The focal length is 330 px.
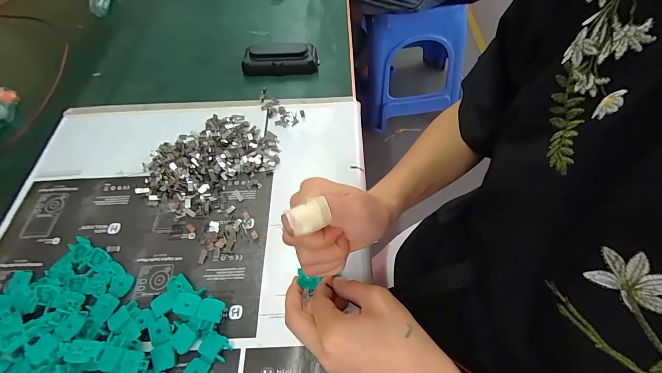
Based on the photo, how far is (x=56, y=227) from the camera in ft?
1.234

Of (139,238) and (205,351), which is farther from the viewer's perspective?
(139,238)

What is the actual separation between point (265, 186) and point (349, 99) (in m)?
0.170

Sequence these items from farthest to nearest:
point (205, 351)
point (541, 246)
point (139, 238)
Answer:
point (139, 238)
point (205, 351)
point (541, 246)

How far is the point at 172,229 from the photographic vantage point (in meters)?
0.365

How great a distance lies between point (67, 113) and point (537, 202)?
1.894 feet

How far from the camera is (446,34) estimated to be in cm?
105.7

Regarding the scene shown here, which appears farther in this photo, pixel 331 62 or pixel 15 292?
pixel 331 62

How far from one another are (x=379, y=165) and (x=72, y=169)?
1.024 meters

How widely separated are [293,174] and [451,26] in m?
0.920

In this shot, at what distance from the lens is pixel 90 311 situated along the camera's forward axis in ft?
1.048

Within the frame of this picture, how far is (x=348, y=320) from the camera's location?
0.802 feet

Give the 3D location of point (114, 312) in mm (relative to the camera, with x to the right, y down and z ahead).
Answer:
(-197, 115, 312)

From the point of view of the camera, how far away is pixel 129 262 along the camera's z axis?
13.65 inches

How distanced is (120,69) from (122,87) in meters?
0.034

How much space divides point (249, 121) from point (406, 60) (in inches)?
49.60

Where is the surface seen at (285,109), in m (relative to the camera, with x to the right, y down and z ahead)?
(-0.060, -0.103, 0.446)

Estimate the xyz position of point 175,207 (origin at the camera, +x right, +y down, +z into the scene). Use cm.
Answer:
(-17.2, 2.3, 37.7)

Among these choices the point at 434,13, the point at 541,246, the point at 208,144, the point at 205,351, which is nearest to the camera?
the point at 541,246

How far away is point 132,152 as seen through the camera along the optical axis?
1.594 ft

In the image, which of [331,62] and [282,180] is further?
[331,62]

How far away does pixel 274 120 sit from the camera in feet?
1.436

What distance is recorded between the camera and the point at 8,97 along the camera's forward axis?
1.654 feet
